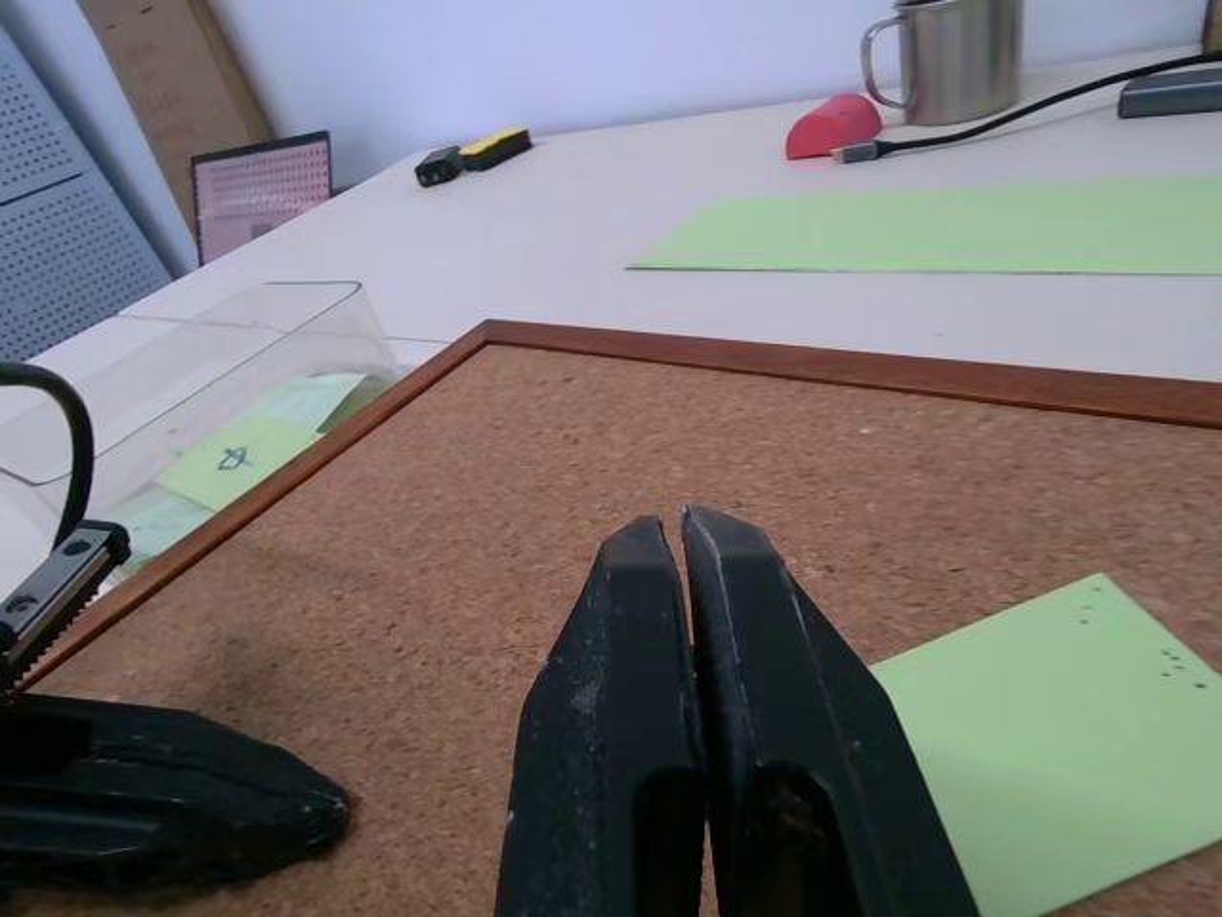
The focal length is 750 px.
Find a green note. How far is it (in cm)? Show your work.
Position in the image: (1062, 721)
Edges: (1018, 605), (1131, 875)
Apparent size = sqrt((1131 - 1018)^2 + (875 - 605)^2) = 293 px
Actual size: about 5.3 cm
Depth = focal length * actual size / apparent size = 750 * 5.3 / 293 = 13.6 cm
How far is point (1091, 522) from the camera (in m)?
0.171
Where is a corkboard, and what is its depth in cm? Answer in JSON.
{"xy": [371, 625], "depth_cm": 20.7}
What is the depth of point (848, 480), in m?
0.204
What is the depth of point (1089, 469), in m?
0.184
